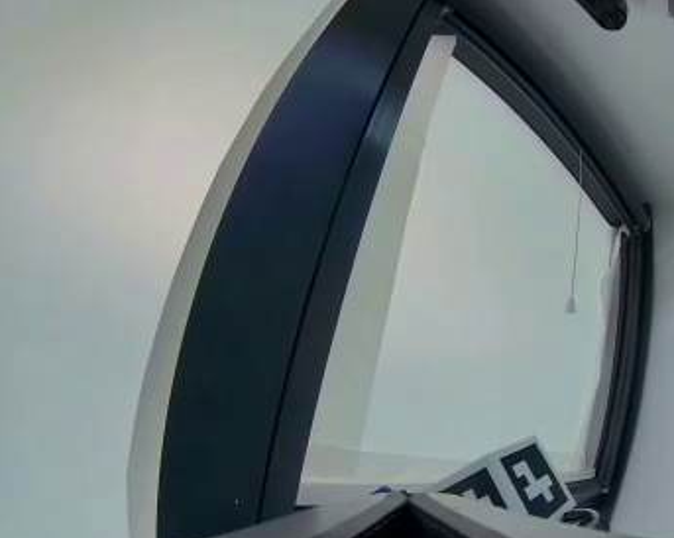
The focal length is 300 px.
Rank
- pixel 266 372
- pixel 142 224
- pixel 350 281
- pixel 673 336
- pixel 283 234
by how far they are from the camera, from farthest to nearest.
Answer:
1. pixel 673 336
2. pixel 350 281
3. pixel 142 224
4. pixel 283 234
5. pixel 266 372

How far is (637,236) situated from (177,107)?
1.04 metres

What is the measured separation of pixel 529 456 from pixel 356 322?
0.24m

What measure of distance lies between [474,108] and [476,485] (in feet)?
1.92

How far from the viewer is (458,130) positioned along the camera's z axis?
46.9cm

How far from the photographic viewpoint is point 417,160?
1.397 feet

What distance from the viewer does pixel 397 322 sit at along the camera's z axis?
1.214ft

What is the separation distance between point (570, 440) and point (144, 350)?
0.81m

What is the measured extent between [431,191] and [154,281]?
0.36m

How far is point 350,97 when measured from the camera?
0.27 meters

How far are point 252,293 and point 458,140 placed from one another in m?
0.43

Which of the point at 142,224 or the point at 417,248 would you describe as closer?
the point at 142,224

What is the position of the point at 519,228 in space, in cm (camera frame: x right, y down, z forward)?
(32.6, -8.8, 48.5)

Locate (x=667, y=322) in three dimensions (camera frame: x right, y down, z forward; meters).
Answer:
(0.843, 0.085, 0.473)

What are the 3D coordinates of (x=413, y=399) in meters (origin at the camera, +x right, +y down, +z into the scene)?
(0.099, 0.173, 0.358)

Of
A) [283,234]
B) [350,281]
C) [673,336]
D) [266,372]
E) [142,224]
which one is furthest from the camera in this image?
[673,336]

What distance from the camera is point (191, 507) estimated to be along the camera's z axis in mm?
163

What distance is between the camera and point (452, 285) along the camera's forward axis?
1.346 feet

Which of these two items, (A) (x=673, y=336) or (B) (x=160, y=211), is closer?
(B) (x=160, y=211)

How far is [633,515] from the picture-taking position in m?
0.33

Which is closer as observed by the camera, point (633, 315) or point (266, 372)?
point (266, 372)

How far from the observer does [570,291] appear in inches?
20.52

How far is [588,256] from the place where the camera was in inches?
22.62
